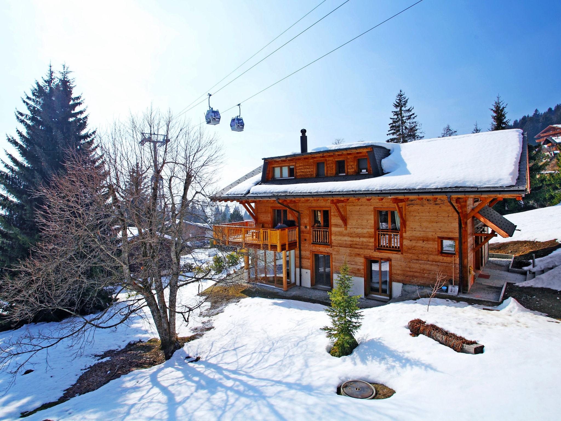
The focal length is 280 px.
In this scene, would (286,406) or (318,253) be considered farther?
(318,253)

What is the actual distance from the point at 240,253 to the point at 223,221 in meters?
2.65

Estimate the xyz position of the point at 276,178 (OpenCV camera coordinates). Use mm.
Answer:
(-239, -2084, 18000)

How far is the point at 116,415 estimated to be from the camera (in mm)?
6109

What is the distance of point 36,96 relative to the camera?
16562 millimetres

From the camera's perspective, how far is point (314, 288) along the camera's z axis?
15.4 metres

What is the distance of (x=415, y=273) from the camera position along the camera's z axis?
1220 centimetres

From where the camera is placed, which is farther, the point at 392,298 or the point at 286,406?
the point at 392,298

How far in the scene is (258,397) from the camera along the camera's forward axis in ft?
19.8

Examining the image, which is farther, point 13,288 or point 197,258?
point 197,258

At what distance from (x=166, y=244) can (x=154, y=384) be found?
549 centimetres

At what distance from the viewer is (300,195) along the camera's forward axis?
1379 cm

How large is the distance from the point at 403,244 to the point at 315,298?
4.94 metres

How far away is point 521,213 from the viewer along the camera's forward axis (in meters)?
28.7

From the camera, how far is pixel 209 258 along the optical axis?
28281 millimetres

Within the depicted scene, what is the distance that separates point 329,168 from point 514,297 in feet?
32.4

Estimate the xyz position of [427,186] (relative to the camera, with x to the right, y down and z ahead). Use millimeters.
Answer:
(5613, -916, 10617)

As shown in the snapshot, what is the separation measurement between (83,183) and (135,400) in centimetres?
754

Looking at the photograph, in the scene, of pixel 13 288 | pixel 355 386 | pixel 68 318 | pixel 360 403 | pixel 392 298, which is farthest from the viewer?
pixel 68 318

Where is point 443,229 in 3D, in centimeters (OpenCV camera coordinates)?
(669, 77, 1141)

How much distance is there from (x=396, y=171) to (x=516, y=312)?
7022 millimetres

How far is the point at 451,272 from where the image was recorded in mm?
11242

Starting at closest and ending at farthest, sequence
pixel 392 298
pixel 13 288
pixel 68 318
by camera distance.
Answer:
pixel 13 288 → pixel 392 298 → pixel 68 318
